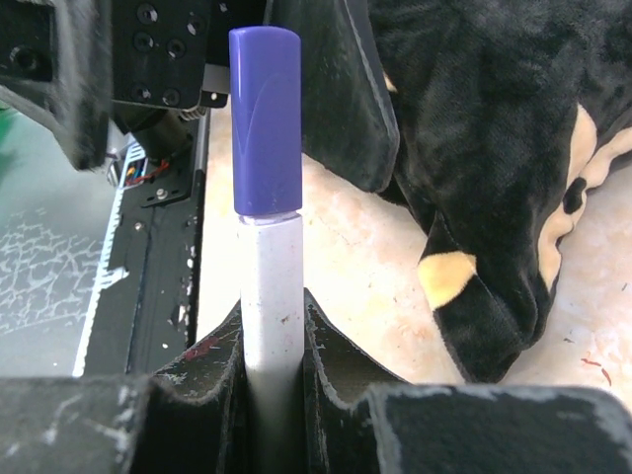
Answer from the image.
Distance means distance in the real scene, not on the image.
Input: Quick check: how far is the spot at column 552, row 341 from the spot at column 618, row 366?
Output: 4.1 centimetres.
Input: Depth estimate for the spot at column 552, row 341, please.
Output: 32.4 centimetres.
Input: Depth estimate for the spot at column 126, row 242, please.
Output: 50.2 centimetres.
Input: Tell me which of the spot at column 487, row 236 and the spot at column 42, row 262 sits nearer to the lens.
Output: The spot at column 487, row 236.
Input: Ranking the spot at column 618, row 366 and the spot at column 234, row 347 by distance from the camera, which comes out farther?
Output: The spot at column 618, row 366.
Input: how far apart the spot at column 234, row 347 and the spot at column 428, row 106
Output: 25.8 centimetres.
